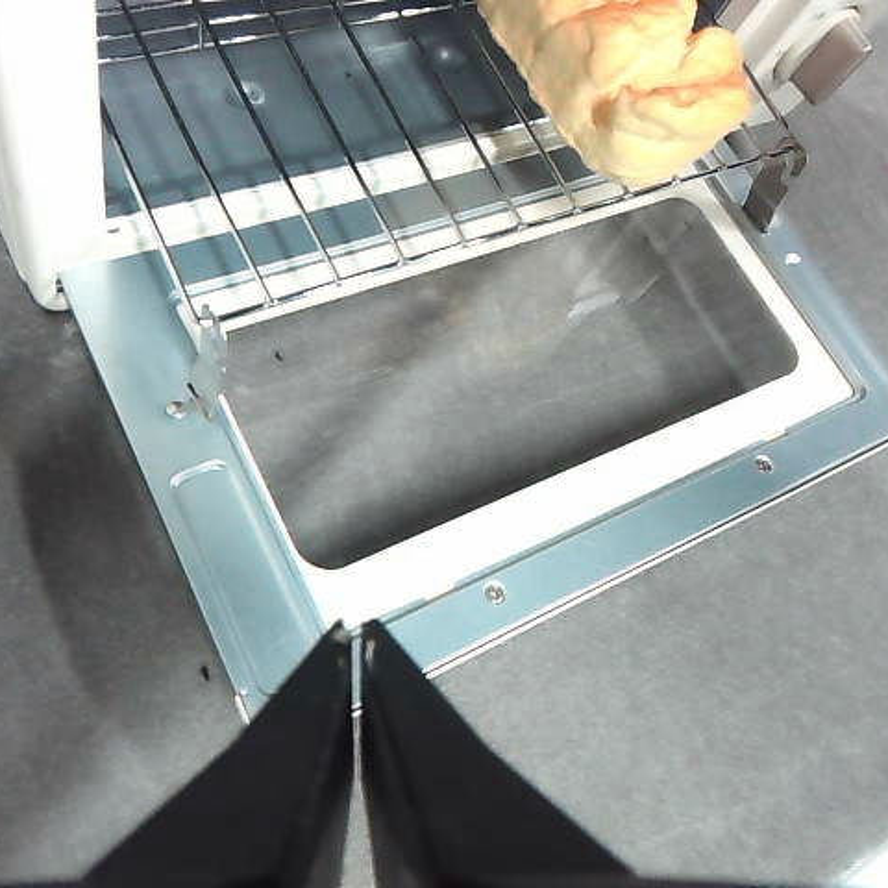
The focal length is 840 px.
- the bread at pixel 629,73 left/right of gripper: right
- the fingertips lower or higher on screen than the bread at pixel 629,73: lower
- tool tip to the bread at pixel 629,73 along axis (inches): 7.4
